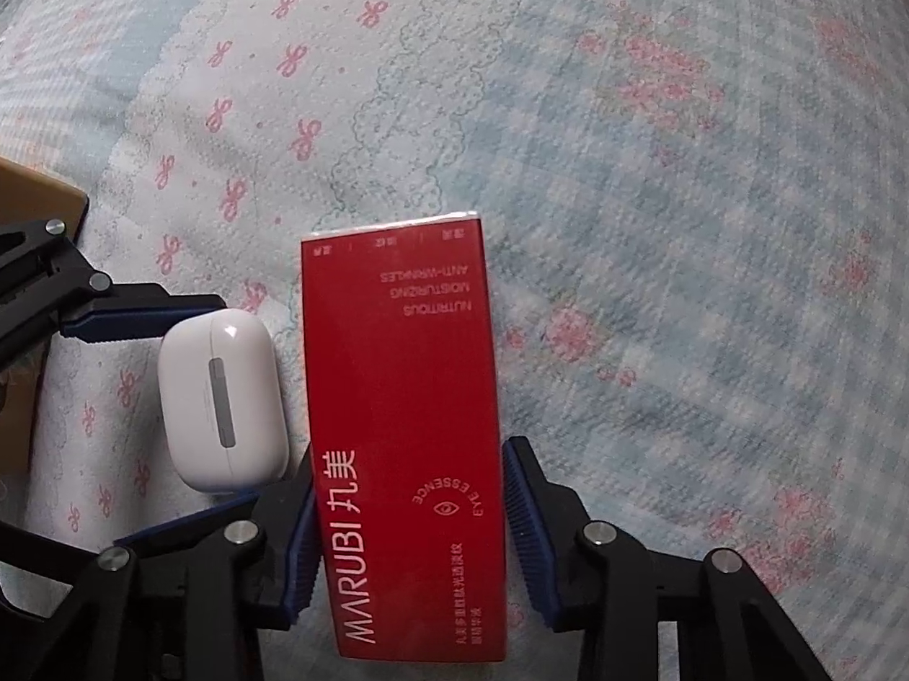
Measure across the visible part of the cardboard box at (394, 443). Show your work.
Real span ≈ 4.0 cm
Edges: (311, 449), (498, 436)
Span in pixels = √((498 − 311)² + (449 − 436)²) = 187 px
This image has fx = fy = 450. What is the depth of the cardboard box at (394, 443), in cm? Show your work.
Depth = focal length × real span ÷ span in pixels = 450 × 4.0 ÷ 187 = 9.6 cm
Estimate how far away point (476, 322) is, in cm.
9.0
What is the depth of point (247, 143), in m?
0.154
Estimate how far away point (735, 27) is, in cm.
11.1
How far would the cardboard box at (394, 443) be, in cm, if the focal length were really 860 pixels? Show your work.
Depth = focal length × real span ÷ span in pixels = 860 × 4.0 ÷ 187 = 18.4 cm
